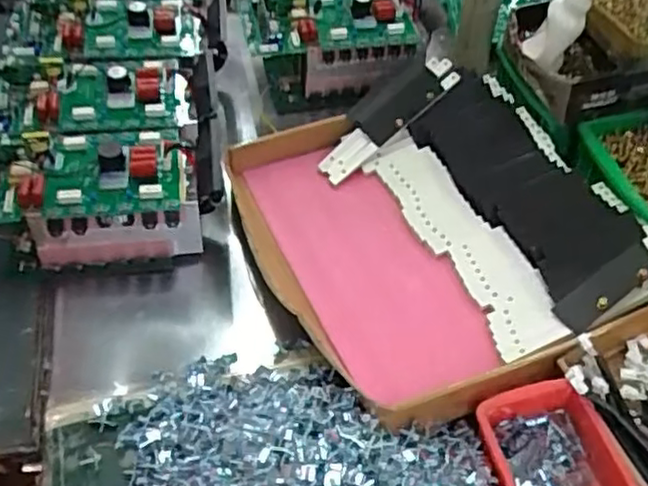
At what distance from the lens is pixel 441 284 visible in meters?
0.773

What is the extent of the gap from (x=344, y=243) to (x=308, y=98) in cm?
30.1

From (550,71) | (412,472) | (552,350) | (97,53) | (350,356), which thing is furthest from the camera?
(97,53)

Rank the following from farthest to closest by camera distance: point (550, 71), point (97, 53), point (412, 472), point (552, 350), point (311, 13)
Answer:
point (311, 13) → point (97, 53) → point (550, 71) → point (552, 350) → point (412, 472)

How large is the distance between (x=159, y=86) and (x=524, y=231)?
0.501 m

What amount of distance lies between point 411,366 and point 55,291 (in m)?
0.408

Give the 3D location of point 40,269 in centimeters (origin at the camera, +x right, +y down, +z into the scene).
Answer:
(-32.6, 3.0, 79.1)

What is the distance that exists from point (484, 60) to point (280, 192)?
0.417 m

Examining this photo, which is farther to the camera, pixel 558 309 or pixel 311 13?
pixel 311 13

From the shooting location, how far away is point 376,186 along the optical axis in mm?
909

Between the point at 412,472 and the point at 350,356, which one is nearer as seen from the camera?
the point at 412,472

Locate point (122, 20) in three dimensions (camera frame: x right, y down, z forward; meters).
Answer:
(-0.291, -0.322, 0.993)

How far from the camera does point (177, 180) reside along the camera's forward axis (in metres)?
0.791

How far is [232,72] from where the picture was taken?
3.680 ft

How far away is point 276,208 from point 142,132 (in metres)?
0.192

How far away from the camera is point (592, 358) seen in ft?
2.108

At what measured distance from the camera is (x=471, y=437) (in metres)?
0.629

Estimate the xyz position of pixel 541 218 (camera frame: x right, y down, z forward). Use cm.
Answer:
(25.4, -2.9, 79.5)

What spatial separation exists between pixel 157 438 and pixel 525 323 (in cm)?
38.0

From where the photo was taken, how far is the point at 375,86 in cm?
100.3

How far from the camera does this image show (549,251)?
0.740 m

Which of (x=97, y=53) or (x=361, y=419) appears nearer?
(x=361, y=419)

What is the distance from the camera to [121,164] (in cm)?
78.3
